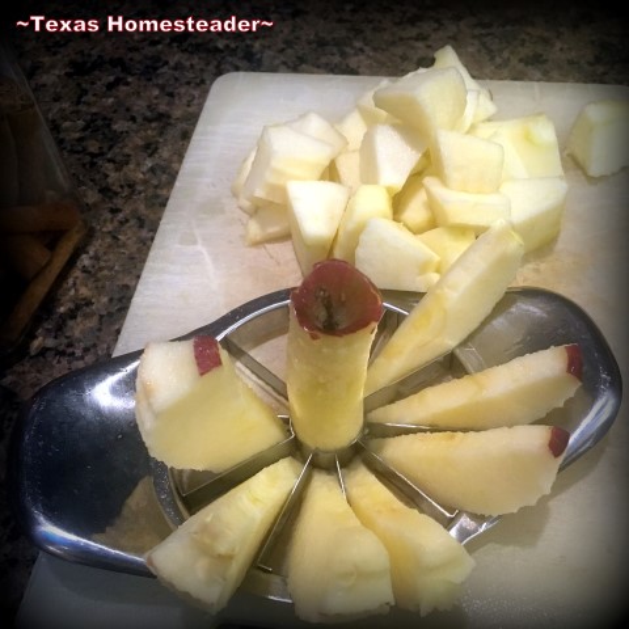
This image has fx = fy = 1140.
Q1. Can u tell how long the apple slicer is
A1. 180 mm

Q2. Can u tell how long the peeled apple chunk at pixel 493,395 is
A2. 63 mm

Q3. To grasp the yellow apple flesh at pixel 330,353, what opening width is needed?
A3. 21 mm

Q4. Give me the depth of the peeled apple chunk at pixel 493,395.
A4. 328 mm

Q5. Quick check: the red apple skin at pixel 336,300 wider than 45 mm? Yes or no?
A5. No

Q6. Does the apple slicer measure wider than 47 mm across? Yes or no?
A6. Yes

